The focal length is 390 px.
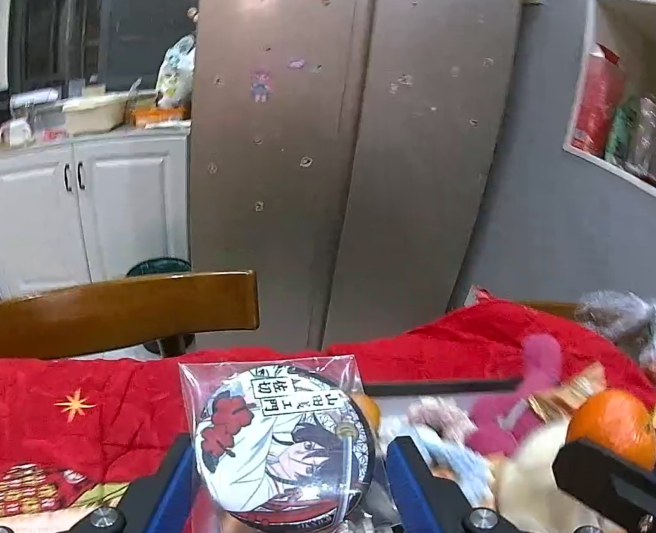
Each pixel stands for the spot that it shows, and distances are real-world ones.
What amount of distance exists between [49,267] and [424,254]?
1.512 metres

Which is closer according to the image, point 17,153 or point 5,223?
point 17,153

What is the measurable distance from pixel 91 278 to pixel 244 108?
1.057 metres

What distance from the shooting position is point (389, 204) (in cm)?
115.8

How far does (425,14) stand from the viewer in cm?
89.4

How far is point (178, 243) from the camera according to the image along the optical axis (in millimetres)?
1495

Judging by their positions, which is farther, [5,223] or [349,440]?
[5,223]

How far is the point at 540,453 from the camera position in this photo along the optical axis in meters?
0.157

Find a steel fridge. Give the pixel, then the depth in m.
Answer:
(351, 122), 1.019 m

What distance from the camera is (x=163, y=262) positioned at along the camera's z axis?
56.81 inches

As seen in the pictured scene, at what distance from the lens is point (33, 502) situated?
171 mm

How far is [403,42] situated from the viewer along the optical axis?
3.045 feet

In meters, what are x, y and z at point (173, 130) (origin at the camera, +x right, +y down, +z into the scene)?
(-0.545, -0.519, 1.294)

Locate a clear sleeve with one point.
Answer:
[282, 451]

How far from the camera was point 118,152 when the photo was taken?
1256 mm

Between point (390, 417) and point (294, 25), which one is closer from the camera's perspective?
point (390, 417)

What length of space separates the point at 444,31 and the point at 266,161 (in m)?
0.638

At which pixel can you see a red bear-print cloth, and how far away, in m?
(4,425), 0.214 m

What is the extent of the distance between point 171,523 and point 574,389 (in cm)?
24.3

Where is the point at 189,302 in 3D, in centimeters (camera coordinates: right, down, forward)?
(-16.5, 4.1, 44.5)
